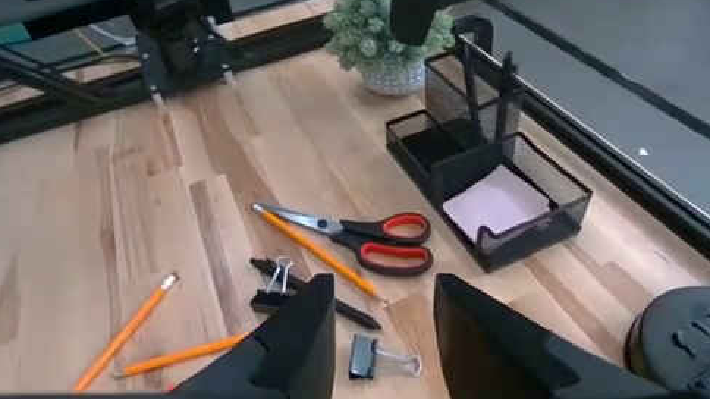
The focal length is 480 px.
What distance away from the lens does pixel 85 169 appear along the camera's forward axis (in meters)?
0.583

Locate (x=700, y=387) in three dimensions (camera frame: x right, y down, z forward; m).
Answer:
(0.225, 0.123, 0.309)

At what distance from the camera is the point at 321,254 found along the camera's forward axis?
0.446 meters

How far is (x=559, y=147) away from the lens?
0.529 m

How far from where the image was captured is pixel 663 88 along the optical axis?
6.516 ft

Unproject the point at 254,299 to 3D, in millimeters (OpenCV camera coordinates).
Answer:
(-87, 87, 409)

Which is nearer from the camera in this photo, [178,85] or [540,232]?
[540,232]

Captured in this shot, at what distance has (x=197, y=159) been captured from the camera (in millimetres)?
577

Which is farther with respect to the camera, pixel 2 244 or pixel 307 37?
pixel 307 37

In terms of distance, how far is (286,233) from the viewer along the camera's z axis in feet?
1.558

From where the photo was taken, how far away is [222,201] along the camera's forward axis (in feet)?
1.703

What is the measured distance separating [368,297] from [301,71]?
405mm

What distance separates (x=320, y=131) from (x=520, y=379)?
545 mm

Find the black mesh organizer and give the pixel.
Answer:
[486,165]

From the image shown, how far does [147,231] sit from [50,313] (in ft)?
0.383

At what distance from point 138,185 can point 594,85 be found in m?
2.016

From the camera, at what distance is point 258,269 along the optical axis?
446 mm

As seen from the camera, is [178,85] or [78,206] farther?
[178,85]
